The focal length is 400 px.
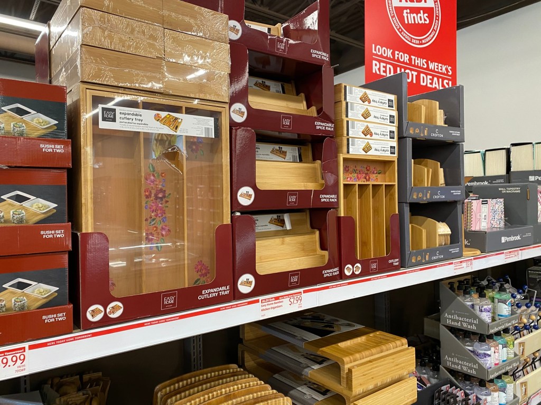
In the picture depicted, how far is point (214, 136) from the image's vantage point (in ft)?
3.73

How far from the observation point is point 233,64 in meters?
1.19

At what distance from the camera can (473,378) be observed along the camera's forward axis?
208 centimetres

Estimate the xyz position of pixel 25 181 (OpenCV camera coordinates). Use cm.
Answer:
(-52, -4, 85)

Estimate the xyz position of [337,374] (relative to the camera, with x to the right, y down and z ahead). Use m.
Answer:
(0.24, 0.62, 1.45)

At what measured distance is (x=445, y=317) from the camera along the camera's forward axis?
2156 mm

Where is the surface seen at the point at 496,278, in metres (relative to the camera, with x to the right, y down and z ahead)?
(1.85, 0.62, 3.29)

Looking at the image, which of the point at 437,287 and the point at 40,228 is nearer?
the point at 40,228

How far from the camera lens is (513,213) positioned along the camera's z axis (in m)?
2.44

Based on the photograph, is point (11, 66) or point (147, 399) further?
point (11, 66)

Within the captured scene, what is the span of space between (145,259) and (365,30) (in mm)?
1774

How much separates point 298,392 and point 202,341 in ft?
1.47

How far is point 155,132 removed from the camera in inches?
40.7

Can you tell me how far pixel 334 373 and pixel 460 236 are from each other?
0.92m

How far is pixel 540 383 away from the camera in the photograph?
2.42 m

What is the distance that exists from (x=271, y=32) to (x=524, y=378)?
2.30m

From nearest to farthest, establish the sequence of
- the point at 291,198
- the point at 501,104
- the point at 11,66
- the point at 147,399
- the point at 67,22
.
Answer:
the point at 67,22 → the point at 291,198 → the point at 147,399 → the point at 501,104 → the point at 11,66

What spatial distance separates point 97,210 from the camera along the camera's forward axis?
97 cm

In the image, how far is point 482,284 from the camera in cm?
239

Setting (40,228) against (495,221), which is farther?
(495,221)

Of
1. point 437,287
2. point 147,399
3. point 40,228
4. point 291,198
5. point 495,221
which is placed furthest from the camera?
point 437,287

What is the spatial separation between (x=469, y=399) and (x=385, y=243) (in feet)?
3.11

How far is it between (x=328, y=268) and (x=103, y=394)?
85 centimetres
